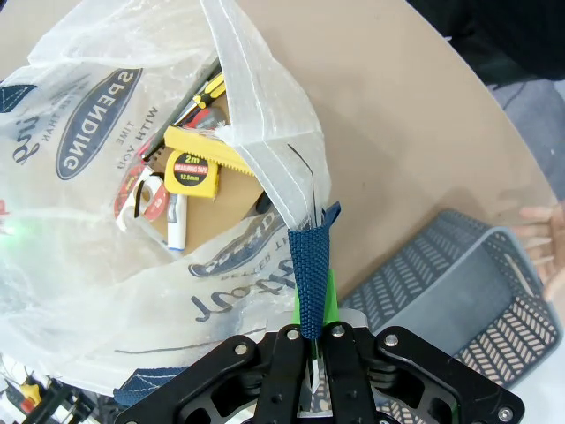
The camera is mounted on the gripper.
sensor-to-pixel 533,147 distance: 1.06 meters.
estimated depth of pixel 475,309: 0.40 meters.
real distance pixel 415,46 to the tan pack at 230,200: 0.29 meters.
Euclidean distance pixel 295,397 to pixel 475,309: 0.43 meters.
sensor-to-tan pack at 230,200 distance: 0.34 meters.
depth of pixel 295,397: 0.08 meters.
